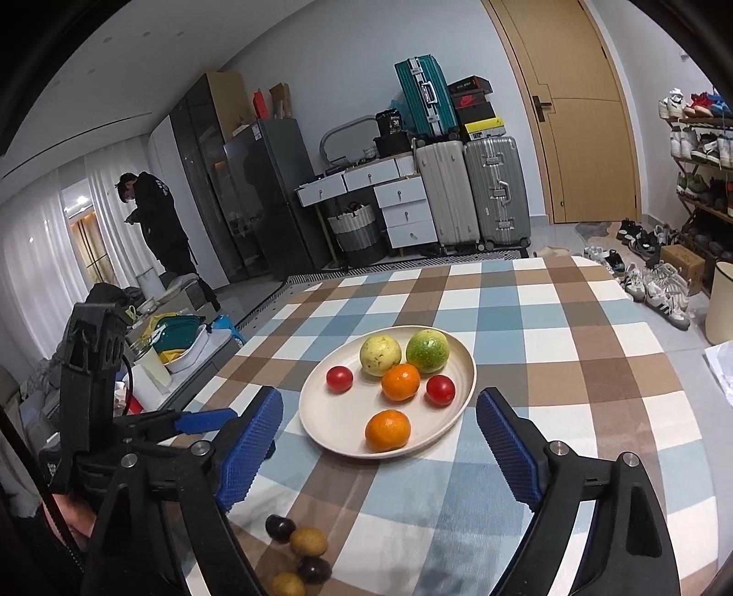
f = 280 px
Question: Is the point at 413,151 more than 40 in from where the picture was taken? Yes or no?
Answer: yes

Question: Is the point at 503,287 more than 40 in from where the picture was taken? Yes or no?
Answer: no

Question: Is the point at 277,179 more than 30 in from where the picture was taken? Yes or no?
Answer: yes

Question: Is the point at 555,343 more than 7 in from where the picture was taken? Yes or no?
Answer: yes

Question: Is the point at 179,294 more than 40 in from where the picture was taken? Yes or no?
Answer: yes

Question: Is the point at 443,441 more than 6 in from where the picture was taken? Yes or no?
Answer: yes

